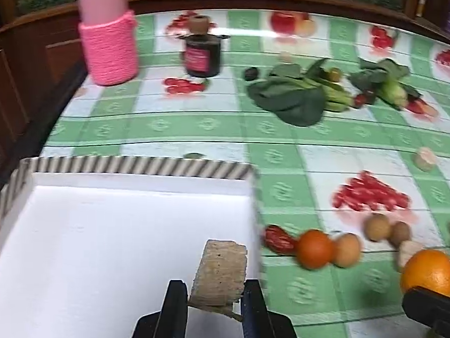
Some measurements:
Operator: Taking the beige spongy block at (x=220, y=272) as the fixed target, in which direction, right or left, must the white striped-rimmed tray at (x=127, y=169) travel within the frame?
Robot: right
Operator: To put the white striped-rimmed tray at (x=127, y=169) at the beige spongy block at (x=220, y=272), which way in the frame must it move? Answer with up or down.
Robot: down
Operator: To be at the white striped-rimmed tray at (x=127, y=169), must the beige spongy block at (x=220, y=272) go farther from the camera or closer to it?
Robot: farther
